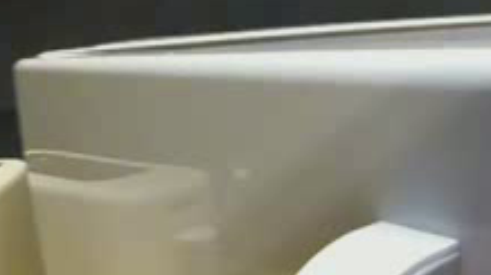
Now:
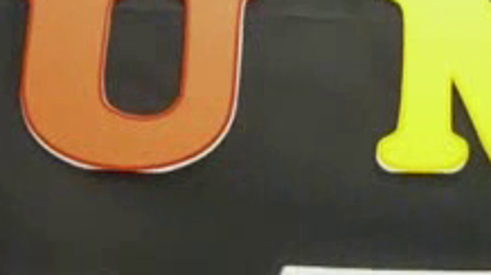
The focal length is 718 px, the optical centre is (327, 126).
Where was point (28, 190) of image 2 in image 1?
out of view
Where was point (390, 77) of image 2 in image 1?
out of view
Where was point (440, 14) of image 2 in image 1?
out of view
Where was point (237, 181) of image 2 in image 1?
out of view
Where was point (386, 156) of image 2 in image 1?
out of view
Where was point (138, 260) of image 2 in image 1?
out of view
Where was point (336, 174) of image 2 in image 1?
out of view
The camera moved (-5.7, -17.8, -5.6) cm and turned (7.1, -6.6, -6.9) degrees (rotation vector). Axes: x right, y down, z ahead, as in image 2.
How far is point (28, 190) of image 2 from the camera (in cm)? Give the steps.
In image 1: out of view, so can't triangulate
Estimated depth ≈ 81.8 cm
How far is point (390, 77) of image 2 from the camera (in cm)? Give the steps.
In image 1: out of view, so can't triangulate
Estimated depth ≈ 85.5 cm
